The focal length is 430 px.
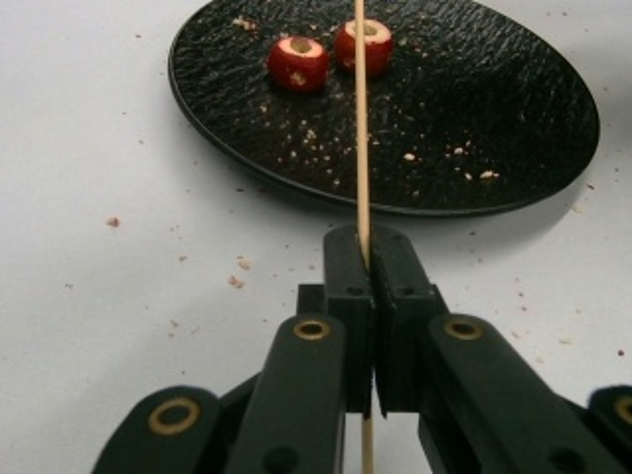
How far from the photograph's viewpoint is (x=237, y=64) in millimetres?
217

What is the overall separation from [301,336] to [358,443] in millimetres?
67

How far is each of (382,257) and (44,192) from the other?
0.150 meters

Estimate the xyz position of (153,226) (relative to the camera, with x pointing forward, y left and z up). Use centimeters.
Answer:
(16.5, 6.3, 0.4)

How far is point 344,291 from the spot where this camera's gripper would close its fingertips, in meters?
0.036

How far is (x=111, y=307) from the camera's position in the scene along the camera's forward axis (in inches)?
5.61

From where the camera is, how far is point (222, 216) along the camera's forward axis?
17.1 centimetres

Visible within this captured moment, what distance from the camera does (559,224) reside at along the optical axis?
18.5 cm

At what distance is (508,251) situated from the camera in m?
0.173

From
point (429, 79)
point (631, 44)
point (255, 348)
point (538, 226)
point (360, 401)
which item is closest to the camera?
point (360, 401)

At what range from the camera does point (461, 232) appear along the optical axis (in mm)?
177

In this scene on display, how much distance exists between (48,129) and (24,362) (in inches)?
4.47

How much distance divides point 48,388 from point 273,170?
0.322ft

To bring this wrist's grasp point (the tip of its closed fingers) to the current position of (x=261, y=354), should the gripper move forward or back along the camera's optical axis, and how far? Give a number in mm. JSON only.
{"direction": "forward", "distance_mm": 23}

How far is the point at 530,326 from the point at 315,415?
0.411 feet

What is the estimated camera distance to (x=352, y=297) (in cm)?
7.6

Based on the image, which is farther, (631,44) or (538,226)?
(631,44)

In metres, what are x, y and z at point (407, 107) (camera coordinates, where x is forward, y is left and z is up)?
(0.216, -0.046, 0.065)

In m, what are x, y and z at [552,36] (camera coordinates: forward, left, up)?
(0.304, -0.169, 0.144)

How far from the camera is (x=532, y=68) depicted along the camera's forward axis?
235 mm

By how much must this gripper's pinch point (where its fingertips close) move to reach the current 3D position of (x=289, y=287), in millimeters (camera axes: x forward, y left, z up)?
(40, 20, -10)

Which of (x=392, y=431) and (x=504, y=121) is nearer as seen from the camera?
(x=392, y=431)

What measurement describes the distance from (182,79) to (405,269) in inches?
5.94

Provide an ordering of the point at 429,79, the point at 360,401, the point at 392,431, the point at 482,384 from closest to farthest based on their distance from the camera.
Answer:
1. the point at 482,384
2. the point at 360,401
3. the point at 392,431
4. the point at 429,79

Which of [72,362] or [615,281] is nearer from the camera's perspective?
[72,362]

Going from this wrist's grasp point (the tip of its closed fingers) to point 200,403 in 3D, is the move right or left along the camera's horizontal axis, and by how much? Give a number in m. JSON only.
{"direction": "left", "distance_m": 0.026}

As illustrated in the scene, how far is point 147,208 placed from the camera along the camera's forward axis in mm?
170
